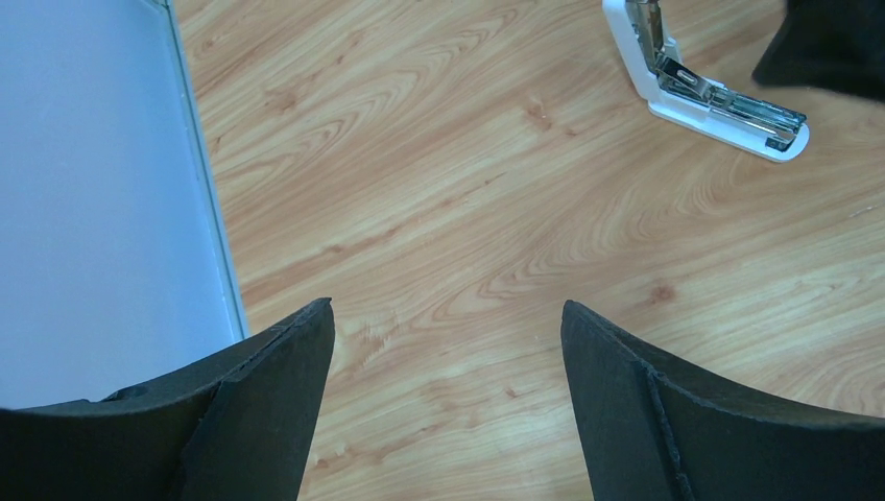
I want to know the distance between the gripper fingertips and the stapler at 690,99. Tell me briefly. About 26.1 centimeters.
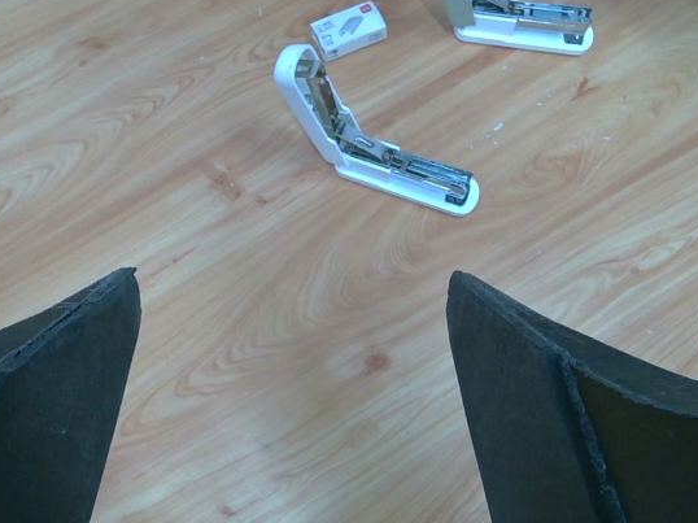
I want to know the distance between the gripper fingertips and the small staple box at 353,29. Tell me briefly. About 34.2 centimeters.
